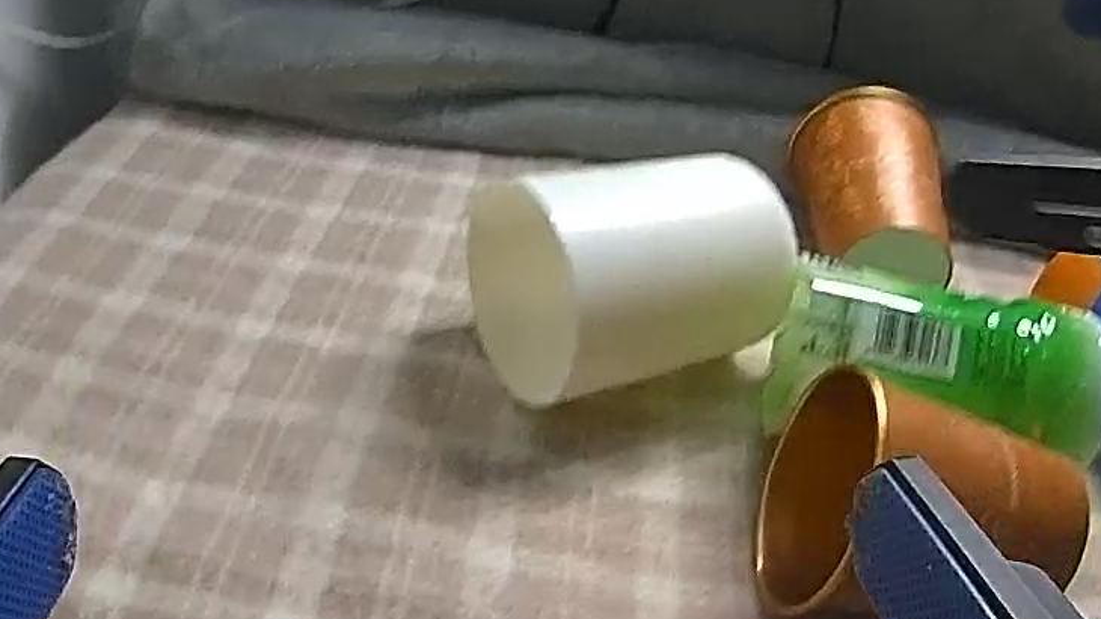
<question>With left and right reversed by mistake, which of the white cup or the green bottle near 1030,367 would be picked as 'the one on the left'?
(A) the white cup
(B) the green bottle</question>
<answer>B</answer>
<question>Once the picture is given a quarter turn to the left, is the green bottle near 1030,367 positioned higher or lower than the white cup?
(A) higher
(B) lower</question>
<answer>A</answer>
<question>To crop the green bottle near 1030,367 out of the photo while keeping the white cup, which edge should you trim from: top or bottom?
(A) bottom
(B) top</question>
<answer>A</answer>
